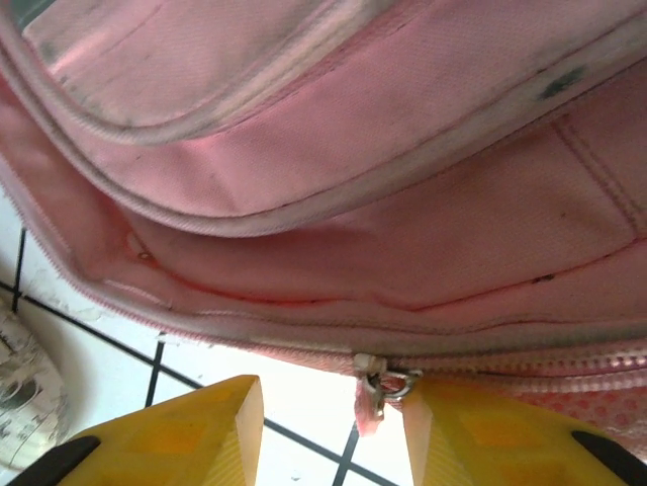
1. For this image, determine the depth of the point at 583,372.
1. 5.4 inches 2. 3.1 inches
2. 3.1 inches
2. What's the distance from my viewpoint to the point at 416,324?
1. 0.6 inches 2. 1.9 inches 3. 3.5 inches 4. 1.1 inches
3. 3.5 inches
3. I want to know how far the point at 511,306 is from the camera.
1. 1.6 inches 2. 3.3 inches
2. 3.3 inches
